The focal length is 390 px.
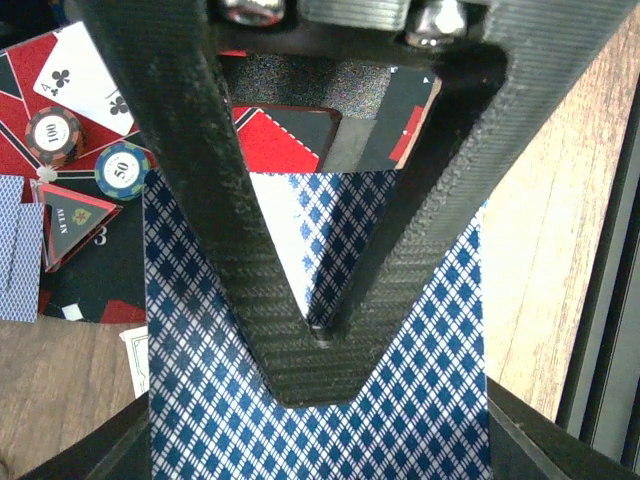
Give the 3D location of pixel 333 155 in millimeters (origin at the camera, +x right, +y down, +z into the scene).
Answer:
(3, -28, 125)

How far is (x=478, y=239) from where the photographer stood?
2.75 inches

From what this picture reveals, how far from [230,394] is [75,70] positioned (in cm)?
32.9

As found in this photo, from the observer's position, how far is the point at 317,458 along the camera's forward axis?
0.07 m

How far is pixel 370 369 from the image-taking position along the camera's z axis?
0.07 meters

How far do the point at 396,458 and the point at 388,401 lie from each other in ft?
0.03

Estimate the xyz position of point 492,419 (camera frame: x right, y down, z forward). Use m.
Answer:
(0.030, 0.031, 0.068)

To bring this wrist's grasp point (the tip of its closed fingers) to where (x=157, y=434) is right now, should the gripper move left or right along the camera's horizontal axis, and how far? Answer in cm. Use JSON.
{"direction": "left", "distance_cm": 2.7}

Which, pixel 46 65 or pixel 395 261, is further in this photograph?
pixel 46 65

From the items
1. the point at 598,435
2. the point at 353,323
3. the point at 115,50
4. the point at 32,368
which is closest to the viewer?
the point at 115,50

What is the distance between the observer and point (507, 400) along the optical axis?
71mm

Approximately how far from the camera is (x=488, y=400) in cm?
7.1

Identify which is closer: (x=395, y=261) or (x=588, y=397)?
(x=395, y=261)

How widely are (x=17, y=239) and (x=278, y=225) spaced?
11.89 inches

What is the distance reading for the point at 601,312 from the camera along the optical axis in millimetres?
270

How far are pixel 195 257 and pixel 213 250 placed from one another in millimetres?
14

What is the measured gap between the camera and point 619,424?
264 millimetres

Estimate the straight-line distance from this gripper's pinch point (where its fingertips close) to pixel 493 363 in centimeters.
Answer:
21.7

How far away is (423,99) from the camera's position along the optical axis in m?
0.28

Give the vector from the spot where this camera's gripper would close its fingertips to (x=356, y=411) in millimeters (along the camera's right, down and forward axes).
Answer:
(5, -5, -26)

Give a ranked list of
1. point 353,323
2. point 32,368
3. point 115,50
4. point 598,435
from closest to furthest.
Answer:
point 115,50
point 353,323
point 598,435
point 32,368

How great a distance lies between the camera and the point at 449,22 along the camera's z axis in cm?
4.6

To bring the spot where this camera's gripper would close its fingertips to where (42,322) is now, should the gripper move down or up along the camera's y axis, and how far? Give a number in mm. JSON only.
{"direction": "down", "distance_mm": 24}

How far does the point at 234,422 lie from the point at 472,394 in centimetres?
4.2

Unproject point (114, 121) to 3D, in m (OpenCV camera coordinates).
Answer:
(-0.157, -0.092, 0.292)

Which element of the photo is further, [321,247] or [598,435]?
[598,435]

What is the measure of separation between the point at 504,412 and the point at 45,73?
37.2 cm
